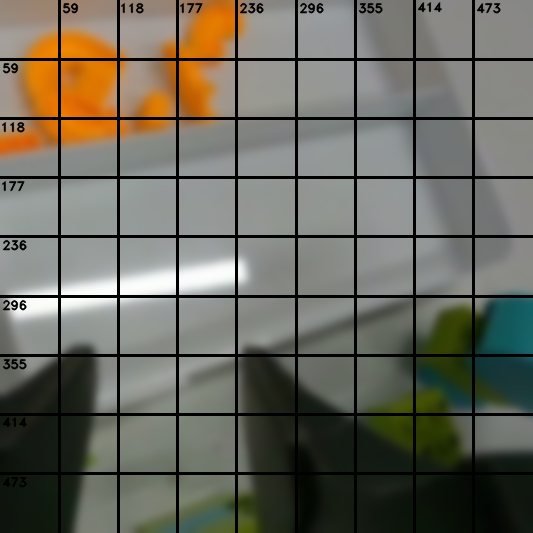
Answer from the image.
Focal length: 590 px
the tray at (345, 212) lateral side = right
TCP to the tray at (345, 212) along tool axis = 15 cm
